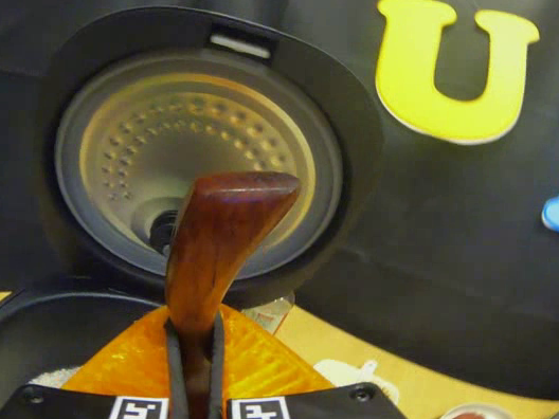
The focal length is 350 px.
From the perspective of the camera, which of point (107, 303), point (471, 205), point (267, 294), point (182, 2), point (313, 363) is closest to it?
point (107, 303)

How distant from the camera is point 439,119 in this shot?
0.574m

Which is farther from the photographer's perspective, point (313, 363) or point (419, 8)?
point (419, 8)

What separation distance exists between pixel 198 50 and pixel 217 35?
0.013 metres

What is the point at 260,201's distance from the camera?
83 mm

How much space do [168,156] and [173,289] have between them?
12.1cm

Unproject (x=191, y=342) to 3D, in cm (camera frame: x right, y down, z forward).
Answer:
(-2.8, 5.4, 10.8)

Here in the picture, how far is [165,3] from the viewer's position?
746 mm

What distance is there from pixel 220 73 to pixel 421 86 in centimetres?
56.4

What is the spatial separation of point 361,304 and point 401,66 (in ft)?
1.761

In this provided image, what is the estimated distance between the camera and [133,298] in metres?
0.231

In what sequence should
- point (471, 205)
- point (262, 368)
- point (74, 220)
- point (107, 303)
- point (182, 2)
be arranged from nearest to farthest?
point (262, 368), point (74, 220), point (107, 303), point (471, 205), point (182, 2)

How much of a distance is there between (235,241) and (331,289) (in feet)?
2.067

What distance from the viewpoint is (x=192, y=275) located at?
3.71 inches

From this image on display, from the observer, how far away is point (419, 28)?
568 mm

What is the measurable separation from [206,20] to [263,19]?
0.738 metres

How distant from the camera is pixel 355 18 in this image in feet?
2.080

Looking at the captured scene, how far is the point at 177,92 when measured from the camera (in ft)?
0.535

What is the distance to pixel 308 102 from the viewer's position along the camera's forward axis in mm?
171

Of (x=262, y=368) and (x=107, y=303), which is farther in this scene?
(x=107, y=303)

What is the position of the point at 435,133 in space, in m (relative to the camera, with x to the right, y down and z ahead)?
(0.303, -0.145, 0.581)

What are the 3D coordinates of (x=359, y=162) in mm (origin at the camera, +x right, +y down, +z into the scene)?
(49, -30, 199)

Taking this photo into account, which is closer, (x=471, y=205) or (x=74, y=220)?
(x=74, y=220)
